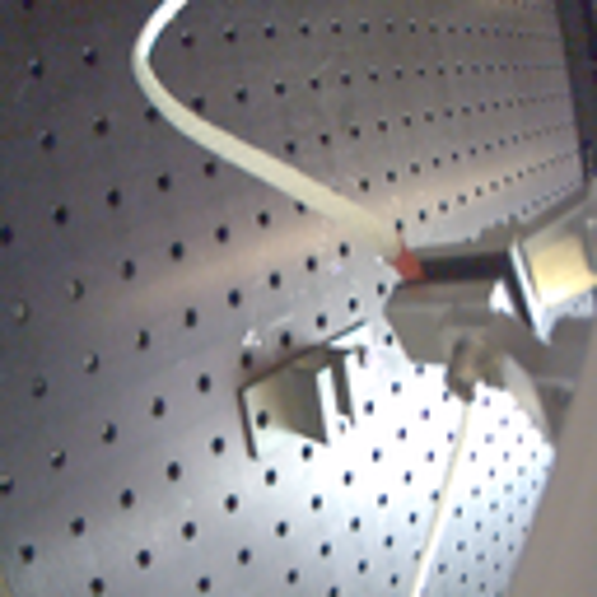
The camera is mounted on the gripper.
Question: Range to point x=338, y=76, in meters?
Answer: 0.275 m

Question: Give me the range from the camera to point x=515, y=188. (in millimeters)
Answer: 393 mm

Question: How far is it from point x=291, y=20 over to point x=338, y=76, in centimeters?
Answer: 3.8 cm

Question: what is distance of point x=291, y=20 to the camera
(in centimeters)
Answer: 25.6 cm

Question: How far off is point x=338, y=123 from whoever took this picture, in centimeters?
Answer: 27.6 cm

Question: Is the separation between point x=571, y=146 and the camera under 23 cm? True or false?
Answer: false

